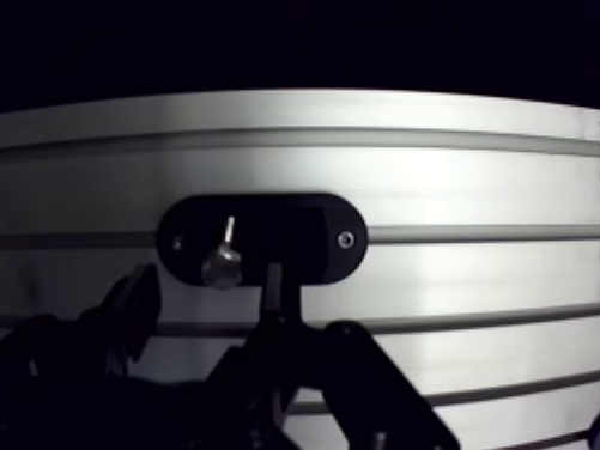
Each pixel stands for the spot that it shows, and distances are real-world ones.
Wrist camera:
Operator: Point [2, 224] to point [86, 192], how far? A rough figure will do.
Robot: 6 cm.
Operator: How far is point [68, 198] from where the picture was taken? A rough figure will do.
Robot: 22 cm.
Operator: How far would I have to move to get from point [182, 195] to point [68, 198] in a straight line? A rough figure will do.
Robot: 6 cm.
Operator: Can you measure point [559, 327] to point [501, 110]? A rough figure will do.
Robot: 14 cm.
